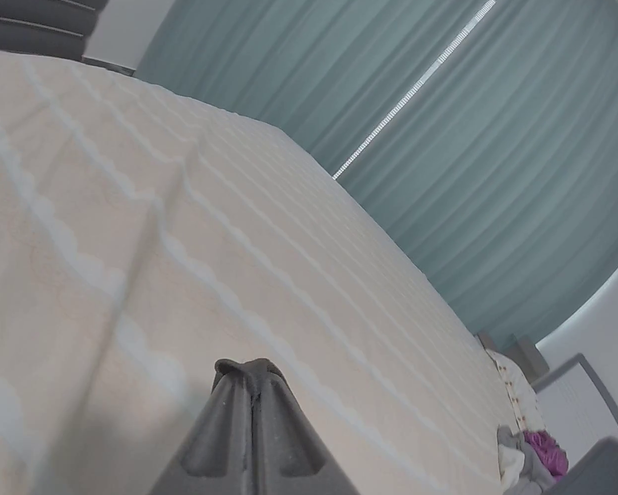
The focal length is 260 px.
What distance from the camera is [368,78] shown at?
1.196 m

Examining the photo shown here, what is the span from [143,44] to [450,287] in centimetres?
254.0

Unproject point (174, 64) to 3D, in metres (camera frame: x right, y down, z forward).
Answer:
(-0.842, -1.246, 1.339)

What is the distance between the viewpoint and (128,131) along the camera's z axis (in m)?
0.218

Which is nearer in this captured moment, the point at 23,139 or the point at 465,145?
the point at 23,139

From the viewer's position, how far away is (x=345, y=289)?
1.140ft

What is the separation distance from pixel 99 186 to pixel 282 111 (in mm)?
1383

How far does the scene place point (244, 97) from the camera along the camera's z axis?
4.403ft

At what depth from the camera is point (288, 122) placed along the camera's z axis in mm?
1346

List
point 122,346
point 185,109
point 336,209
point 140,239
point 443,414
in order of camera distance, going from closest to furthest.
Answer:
point 122,346 < point 140,239 < point 443,414 < point 185,109 < point 336,209

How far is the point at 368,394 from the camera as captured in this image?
22.5cm

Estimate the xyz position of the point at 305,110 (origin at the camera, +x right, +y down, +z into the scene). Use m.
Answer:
(0.000, -0.739, 1.310)

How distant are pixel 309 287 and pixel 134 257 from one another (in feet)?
0.598

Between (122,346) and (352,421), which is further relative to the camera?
(352,421)

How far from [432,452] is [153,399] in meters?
0.301

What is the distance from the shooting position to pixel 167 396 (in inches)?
3.90

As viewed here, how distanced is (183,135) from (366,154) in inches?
45.95

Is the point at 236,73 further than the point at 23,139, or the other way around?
the point at 236,73

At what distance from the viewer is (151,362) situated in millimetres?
104

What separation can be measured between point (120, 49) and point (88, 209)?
198.5 centimetres

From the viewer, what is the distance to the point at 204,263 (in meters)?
0.181

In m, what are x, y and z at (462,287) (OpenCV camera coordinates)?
(0.894, 0.228, 1.422)

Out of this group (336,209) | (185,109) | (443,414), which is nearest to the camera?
(443,414)
